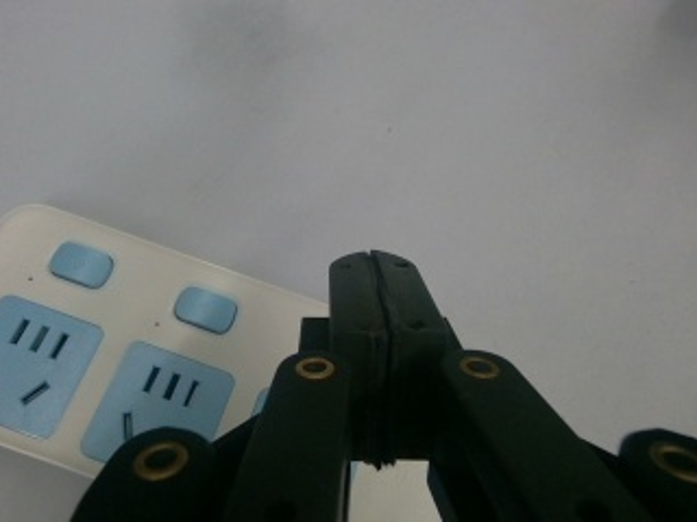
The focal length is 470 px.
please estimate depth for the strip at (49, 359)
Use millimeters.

Roughly 135 mm.

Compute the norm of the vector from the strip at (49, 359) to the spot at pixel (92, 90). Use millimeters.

About 125 mm apart.

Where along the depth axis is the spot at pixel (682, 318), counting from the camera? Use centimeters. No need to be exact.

It's 21 cm away.

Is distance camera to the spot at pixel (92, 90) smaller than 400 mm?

Yes

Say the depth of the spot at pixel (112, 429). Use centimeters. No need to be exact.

13 cm.

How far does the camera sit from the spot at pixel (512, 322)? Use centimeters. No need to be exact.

I'd say 19 cm.

